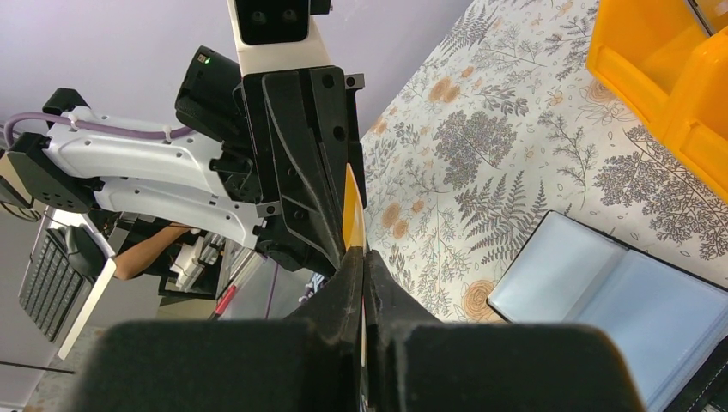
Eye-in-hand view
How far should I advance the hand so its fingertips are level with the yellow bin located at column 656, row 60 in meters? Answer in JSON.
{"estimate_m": 0.224}
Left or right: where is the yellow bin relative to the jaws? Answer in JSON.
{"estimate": "right"}
